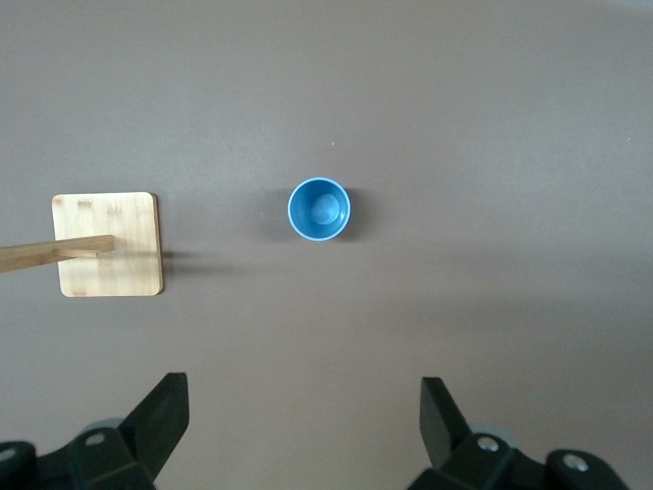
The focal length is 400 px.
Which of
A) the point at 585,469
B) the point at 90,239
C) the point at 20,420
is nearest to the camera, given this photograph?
the point at 585,469

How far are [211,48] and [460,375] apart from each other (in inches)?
24.55

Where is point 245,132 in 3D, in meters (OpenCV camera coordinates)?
(-0.126, -0.175, 0.589)

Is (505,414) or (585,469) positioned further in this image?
(505,414)

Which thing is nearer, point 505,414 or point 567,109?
point 567,109

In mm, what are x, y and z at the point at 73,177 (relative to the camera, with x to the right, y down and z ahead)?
(-394, -111, 604)

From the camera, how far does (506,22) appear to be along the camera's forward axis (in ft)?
1.836

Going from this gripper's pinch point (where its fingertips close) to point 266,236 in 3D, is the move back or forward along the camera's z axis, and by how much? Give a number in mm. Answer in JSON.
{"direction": "forward", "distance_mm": 442}

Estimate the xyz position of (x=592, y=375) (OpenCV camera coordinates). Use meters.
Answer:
(0.412, 0.197, 0.615)

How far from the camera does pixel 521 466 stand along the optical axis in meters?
0.104

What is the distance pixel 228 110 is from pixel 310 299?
12.21 inches

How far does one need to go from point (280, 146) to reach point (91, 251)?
0.293 meters

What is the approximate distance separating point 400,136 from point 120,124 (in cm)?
42.0

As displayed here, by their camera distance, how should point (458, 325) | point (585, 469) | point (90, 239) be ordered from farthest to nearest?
point (458, 325) > point (90, 239) > point (585, 469)

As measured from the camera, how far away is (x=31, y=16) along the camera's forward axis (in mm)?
579

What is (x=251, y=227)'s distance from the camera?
0.605 meters

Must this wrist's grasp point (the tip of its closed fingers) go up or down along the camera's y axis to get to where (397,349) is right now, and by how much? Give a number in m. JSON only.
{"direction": "down", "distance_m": 0.095}

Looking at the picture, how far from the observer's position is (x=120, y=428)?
0.118 metres

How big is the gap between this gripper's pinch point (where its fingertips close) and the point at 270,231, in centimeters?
45.7

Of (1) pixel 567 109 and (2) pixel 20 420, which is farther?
(2) pixel 20 420

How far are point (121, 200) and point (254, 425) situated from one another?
0.412m

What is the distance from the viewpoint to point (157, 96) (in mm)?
586

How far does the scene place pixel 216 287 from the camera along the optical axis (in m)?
0.618

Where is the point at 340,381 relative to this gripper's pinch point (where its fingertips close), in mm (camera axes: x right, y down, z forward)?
(27, 148, 464)

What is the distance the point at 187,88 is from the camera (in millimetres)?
584

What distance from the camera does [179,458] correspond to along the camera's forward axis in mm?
655

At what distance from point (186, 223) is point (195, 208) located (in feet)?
0.087
